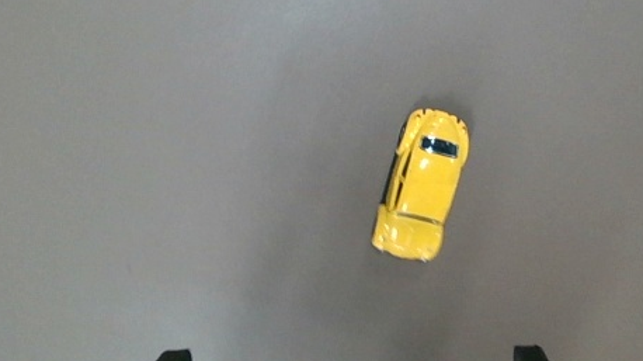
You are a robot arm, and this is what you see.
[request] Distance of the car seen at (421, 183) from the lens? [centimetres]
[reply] 36.7
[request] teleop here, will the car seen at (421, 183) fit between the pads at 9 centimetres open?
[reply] yes
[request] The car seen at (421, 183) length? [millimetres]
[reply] 108
